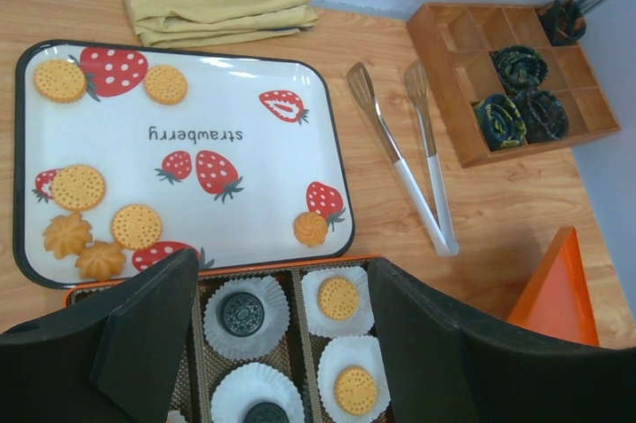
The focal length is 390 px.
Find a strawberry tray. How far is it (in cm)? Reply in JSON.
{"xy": [253, 95], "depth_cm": 48.4}
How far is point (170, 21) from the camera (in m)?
0.449
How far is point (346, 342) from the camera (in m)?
0.421
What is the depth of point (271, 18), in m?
0.491
